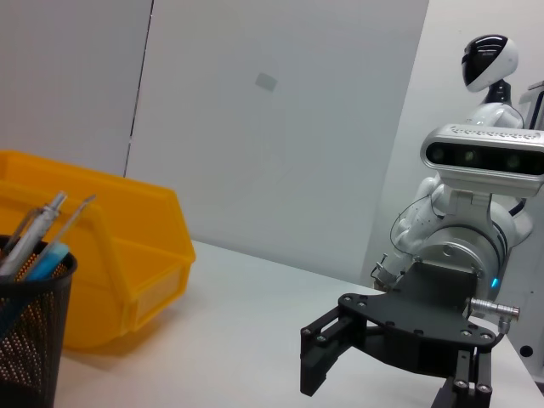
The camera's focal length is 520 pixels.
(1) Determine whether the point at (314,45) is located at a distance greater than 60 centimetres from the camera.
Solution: Yes
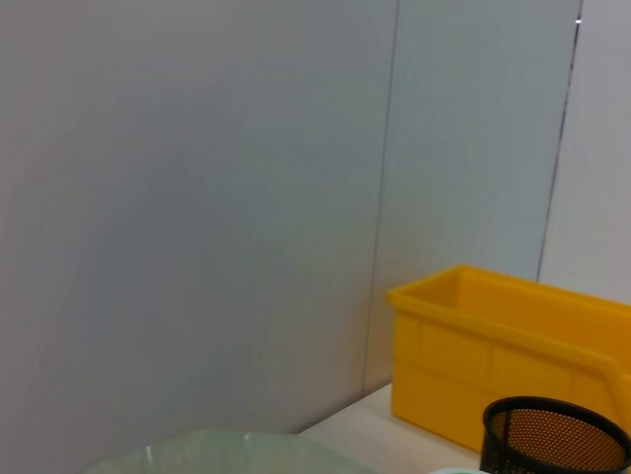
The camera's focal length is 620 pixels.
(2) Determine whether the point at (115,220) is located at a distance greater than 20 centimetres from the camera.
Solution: Yes
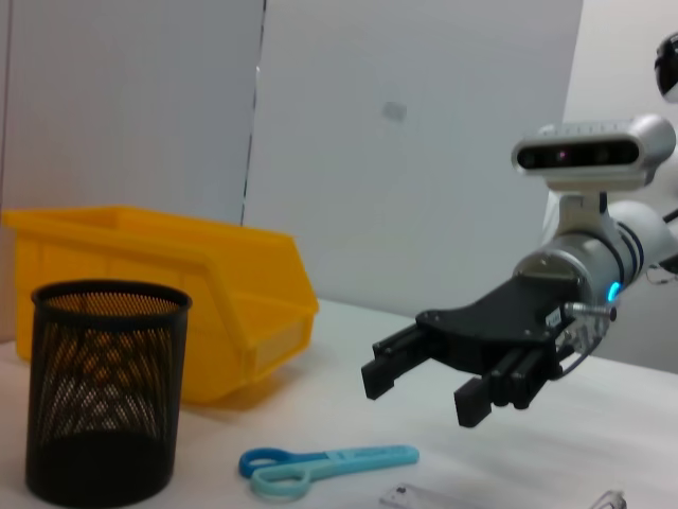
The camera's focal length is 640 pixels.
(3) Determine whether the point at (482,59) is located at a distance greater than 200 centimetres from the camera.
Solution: No
